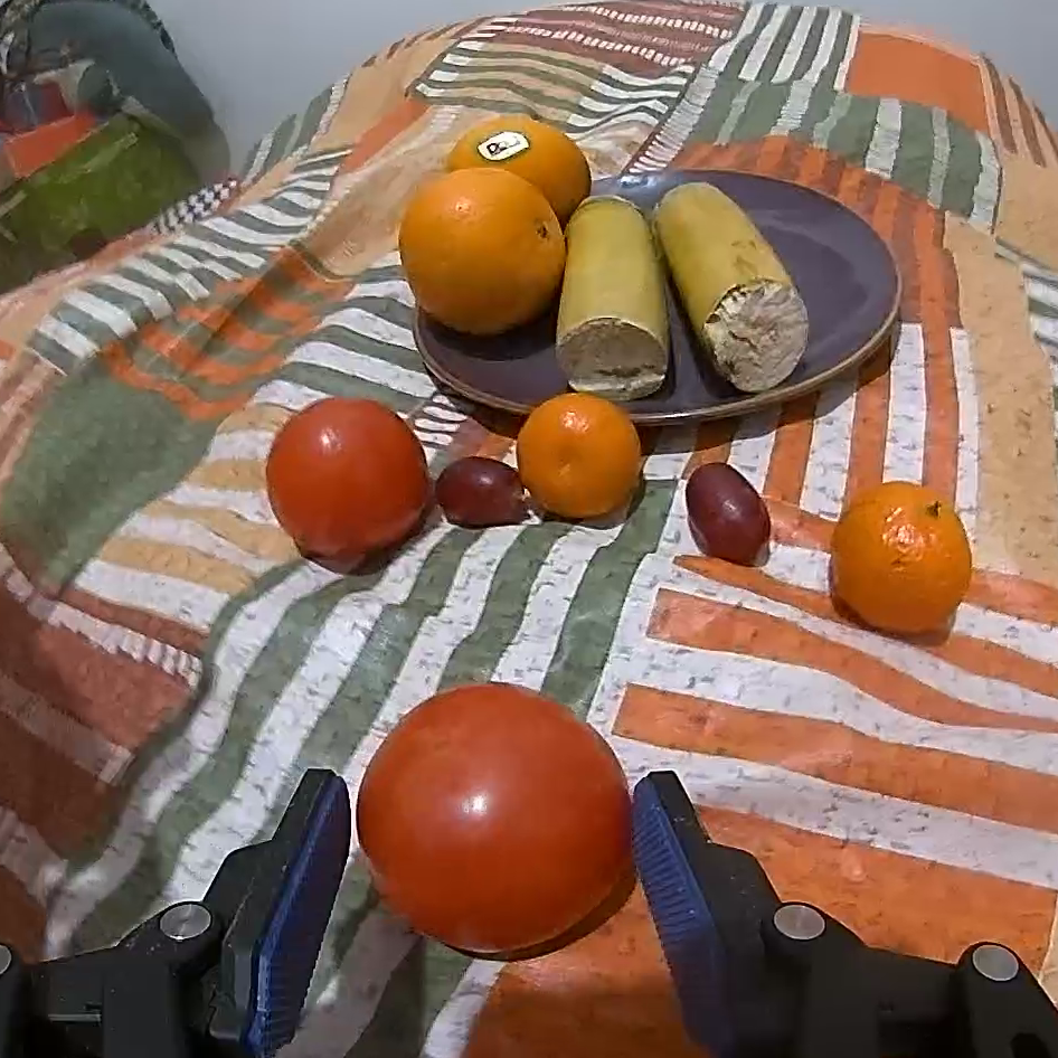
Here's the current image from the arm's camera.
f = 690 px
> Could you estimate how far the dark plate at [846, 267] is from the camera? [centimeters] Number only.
21.0
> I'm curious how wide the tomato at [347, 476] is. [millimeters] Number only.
45
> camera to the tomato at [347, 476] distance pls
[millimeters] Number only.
177
